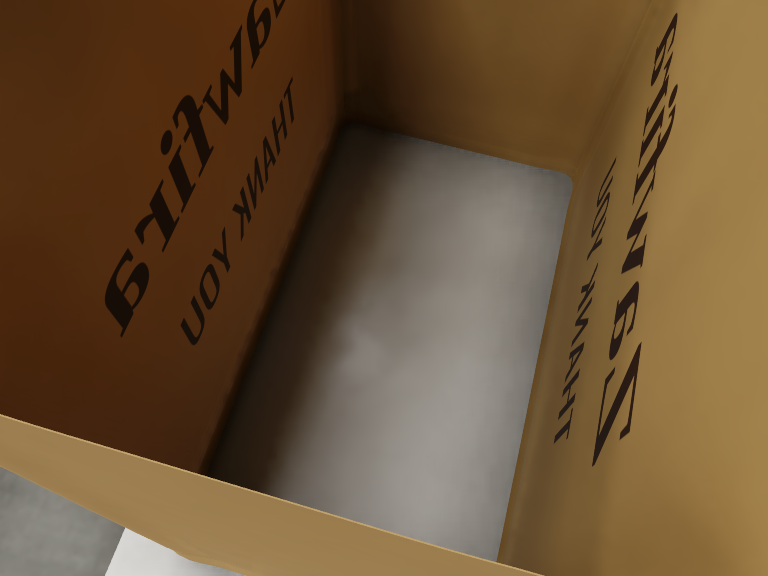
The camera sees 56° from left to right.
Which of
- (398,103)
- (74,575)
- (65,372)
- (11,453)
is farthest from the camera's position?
(74,575)

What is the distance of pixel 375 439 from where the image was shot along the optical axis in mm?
336

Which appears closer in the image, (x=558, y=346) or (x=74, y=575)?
(x=558, y=346)

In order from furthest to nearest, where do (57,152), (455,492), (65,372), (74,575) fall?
(74,575) → (455,492) → (65,372) → (57,152)

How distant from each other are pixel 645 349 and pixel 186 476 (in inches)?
4.66

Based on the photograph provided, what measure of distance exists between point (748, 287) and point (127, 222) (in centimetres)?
14.9

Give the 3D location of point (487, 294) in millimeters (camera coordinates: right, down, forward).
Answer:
(53, 3, 370)

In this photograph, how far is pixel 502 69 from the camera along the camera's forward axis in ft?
1.150

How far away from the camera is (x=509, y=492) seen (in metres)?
0.326

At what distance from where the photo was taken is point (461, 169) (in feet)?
1.327

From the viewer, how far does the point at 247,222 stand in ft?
0.959

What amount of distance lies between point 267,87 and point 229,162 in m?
0.038

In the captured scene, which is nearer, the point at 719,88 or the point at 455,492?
the point at 719,88

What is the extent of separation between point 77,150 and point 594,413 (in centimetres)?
15.2

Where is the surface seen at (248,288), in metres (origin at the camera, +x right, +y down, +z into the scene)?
(-0.060, 0.000, 0.318)

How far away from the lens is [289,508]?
3.64 inches

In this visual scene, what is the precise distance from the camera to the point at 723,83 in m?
0.166

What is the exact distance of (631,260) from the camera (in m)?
0.211

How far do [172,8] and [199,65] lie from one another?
2.6 centimetres

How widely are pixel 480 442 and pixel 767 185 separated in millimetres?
231

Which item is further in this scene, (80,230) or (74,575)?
(74,575)

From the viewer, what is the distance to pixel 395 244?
0.382 meters

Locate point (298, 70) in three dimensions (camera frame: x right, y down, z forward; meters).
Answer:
(-0.036, -0.092, 0.307)
